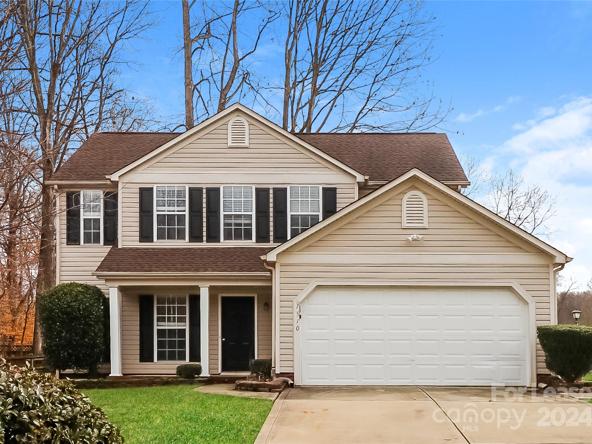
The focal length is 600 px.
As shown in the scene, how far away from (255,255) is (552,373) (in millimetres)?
7737

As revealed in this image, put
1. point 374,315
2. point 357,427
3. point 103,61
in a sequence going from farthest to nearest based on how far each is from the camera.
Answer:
point 103,61 > point 374,315 > point 357,427

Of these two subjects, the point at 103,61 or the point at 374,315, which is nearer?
the point at 374,315

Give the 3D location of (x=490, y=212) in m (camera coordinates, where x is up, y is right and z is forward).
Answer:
(0.22, 4.39, 13.63)

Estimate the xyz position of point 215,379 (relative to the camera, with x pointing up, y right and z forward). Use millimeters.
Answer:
(-4064, -2091, 15443)

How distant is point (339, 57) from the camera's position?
91.0 feet

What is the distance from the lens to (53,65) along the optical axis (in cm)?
2403

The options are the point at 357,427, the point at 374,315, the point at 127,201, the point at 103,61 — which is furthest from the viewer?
the point at 103,61

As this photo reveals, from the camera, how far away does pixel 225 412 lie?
10.2 m

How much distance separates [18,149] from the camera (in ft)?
28.5

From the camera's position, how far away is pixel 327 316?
13737 mm

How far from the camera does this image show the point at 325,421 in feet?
31.5

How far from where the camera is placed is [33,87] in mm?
22899

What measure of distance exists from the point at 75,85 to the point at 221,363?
14.9m

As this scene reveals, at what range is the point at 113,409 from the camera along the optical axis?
35.6 feet

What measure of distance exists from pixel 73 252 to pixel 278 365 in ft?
23.8

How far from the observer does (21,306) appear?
3485 cm

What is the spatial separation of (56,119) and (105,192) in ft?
35.5

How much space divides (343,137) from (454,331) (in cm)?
863

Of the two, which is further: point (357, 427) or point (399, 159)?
point (399, 159)

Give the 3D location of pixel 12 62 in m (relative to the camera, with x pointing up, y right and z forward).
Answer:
(2.53, -4.48, 9.38)

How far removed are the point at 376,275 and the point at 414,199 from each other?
77.4 inches
